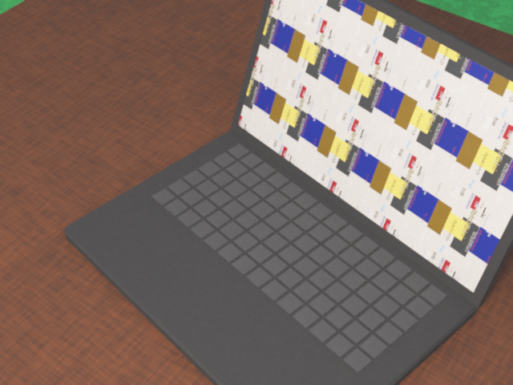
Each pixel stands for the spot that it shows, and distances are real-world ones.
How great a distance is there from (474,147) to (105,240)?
330mm

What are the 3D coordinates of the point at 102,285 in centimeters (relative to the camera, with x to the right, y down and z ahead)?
(-13.5, 8.1, 70.8)

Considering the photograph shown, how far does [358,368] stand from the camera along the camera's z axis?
24.90 inches

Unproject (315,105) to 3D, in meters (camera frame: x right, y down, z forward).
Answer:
(0.055, -0.081, 0.753)

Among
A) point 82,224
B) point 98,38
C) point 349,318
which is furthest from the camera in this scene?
point 98,38

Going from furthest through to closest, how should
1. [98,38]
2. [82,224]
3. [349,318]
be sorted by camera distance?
[98,38]
[82,224]
[349,318]

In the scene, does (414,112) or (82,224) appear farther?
(82,224)

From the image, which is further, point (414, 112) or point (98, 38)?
point (98, 38)

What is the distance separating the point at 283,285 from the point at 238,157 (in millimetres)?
166

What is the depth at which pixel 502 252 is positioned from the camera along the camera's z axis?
2.129 ft

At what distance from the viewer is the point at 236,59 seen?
3.101ft

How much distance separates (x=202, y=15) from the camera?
1.012 metres

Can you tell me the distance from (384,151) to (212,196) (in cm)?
16.9

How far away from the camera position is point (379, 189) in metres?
0.721

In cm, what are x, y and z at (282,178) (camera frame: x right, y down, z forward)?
(2.5, -1.4, 78.4)

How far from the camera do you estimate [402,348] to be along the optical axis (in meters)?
0.647

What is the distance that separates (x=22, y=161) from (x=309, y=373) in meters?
0.379

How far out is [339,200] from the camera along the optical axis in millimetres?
757

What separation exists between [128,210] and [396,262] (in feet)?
0.820

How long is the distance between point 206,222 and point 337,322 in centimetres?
15.8

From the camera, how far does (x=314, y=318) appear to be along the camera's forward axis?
26.23 inches

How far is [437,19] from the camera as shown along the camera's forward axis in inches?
39.54
